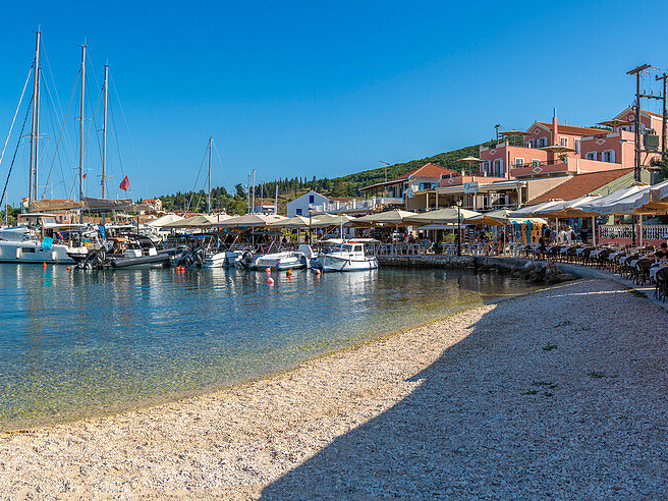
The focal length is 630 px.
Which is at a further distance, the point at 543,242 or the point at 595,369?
the point at 543,242

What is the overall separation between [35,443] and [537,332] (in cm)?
1013

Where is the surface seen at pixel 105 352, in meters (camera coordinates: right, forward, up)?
(-5.36, 14.51, -2.40)

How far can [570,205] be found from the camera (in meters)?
24.6

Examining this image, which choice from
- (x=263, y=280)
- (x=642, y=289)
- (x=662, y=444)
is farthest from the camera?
(x=263, y=280)

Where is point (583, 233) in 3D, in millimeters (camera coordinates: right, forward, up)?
(17443, 45577, 1176)

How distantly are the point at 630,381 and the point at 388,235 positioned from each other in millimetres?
50751

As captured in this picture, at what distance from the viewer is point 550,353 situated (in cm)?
1120

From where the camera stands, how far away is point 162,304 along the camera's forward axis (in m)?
24.7

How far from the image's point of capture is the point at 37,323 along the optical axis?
64.9 ft

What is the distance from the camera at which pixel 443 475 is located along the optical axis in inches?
235

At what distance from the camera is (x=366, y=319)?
19.9 m

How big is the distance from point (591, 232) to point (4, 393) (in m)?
41.4

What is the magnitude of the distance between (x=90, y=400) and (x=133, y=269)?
3998 cm

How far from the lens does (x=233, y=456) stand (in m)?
6.86

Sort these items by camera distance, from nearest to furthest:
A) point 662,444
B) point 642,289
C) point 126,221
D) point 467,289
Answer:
1. point 662,444
2. point 642,289
3. point 467,289
4. point 126,221

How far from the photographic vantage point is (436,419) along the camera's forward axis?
799cm

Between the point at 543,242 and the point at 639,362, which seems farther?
the point at 543,242

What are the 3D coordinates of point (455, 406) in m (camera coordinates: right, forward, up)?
(1.59, 8.46, -2.06)

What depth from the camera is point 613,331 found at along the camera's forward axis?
12.0 meters

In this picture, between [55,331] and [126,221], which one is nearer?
[55,331]

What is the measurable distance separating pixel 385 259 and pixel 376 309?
2574 centimetres

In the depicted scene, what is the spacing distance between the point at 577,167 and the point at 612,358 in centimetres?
5511
